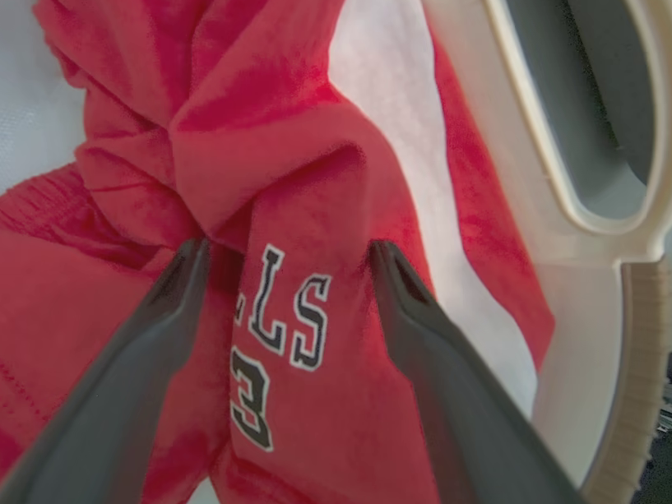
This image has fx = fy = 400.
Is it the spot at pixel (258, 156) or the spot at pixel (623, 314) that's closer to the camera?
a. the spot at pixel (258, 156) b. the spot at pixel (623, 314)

a

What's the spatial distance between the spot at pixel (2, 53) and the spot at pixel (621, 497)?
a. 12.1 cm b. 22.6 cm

b

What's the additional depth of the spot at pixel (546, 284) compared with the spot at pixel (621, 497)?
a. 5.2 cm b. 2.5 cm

b

